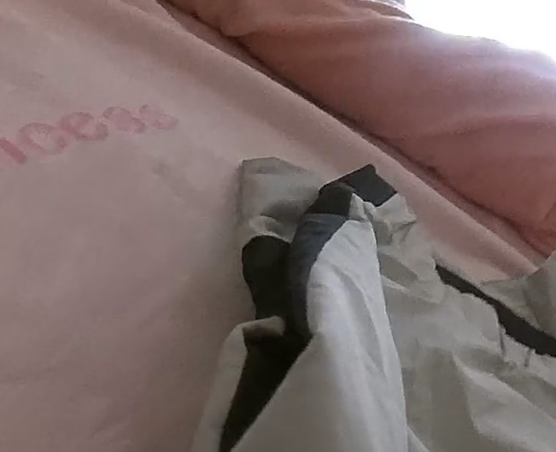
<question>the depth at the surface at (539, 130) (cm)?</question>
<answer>58.8</answer>
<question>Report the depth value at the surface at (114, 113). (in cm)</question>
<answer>33.9</answer>
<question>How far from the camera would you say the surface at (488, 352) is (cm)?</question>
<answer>27.7</answer>
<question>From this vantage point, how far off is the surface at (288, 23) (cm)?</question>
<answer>56.6</answer>
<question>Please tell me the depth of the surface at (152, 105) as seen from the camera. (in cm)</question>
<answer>36.9</answer>
